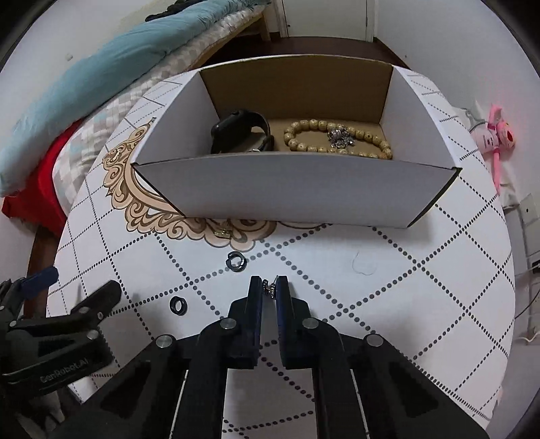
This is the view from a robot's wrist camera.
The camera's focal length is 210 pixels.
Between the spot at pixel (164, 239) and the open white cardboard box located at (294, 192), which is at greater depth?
the spot at pixel (164, 239)
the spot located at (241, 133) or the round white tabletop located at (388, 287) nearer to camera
the round white tabletop
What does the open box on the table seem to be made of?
It seems to be made of cardboard.
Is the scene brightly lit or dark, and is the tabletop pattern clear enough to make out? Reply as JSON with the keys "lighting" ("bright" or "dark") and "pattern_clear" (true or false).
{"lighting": "bright", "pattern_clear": true}
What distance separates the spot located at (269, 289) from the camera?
~12.8 centimeters
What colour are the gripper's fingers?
The gripper's fingers are black.
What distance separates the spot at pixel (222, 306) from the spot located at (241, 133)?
~14.2 centimeters
